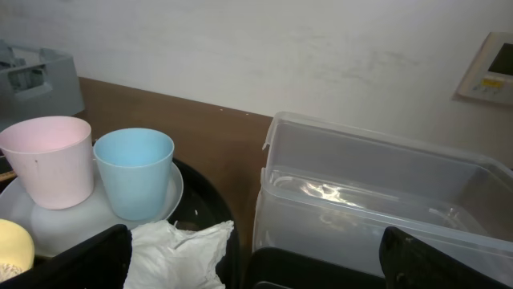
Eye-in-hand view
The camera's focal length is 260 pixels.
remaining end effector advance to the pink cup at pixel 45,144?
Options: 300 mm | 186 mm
186 mm
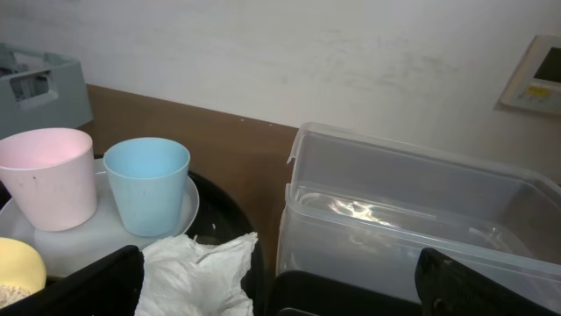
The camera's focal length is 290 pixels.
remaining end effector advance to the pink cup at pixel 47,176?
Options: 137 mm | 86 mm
137 mm
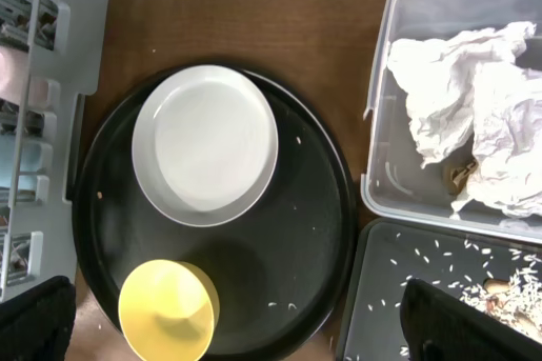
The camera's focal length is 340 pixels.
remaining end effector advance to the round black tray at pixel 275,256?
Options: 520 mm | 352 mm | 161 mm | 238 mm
238 mm
